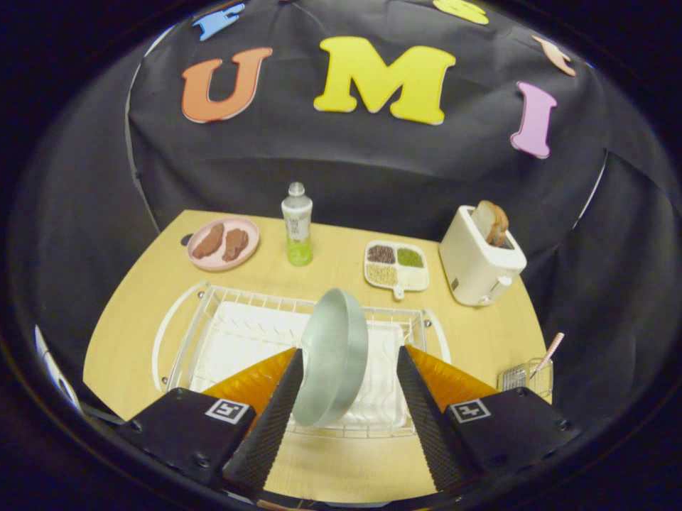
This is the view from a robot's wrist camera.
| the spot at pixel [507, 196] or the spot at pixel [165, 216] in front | The spot at pixel [507, 196] |
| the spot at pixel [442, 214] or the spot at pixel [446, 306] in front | The spot at pixel [446, 306] |
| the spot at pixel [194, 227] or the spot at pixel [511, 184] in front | The spot at pixel [511, 184] |
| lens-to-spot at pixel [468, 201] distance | 64.6 centimeters |
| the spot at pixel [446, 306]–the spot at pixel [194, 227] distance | 83.1 centimeters |
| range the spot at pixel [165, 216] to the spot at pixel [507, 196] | 139.0 centimeters |
